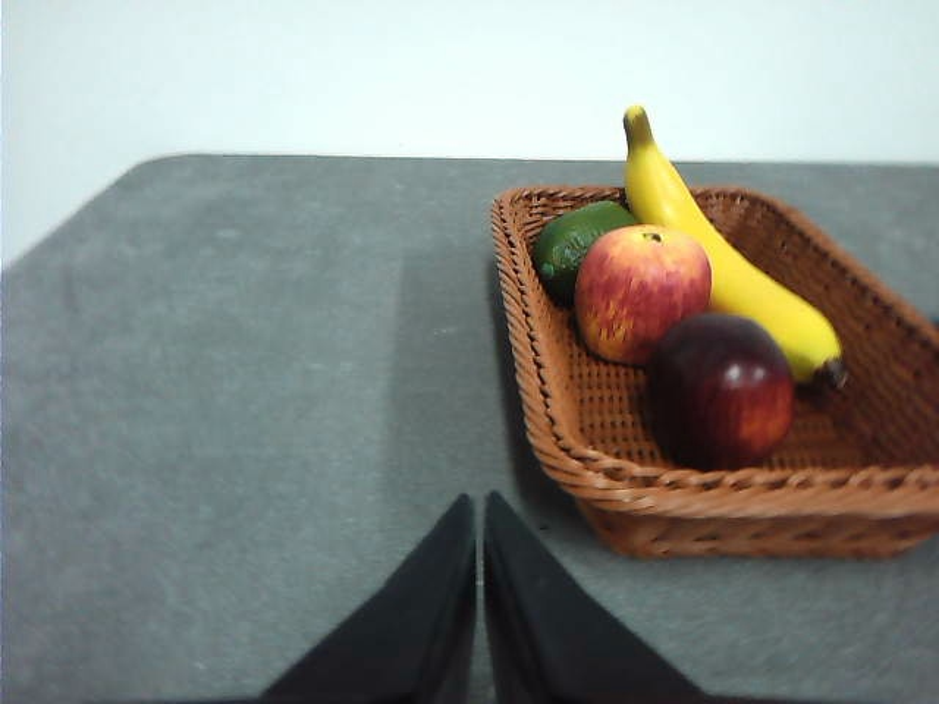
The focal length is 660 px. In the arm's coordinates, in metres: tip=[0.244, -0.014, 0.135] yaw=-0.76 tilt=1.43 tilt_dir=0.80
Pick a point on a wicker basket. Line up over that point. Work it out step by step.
Wicker basket: pixel (848, 484)
Where the gripper would land: below the picture
Gap right in the picture ≈ 0.120 m
Gap up in the picture ≈ 0.074 m
Picture right, in the arm's axes = (cos(yaw), sin(yaw)) = (cos(-0.76), sin(-0.76)) = (0.725, -0.689)
Picture up, in the arm's axes = (-sin(yaw), cos(yaw)) = (0.689, 0.725)
Move = gap right * picture right + gap up * picture up = 0.120 * (0.725, -0.689) + 0.074 * (0.689, 0.725) = (0.138, -0.029) m
Target = tip + move = (0.244, -0.014) + (0.138, -0.029) = (0.382, -0.043) m
Distance to move = sqrt(0.138^2 + (-0.029)^2) = 0.141 m
Lined up before moving (within 0.02 m)? 0.141 >= 0.02, so no
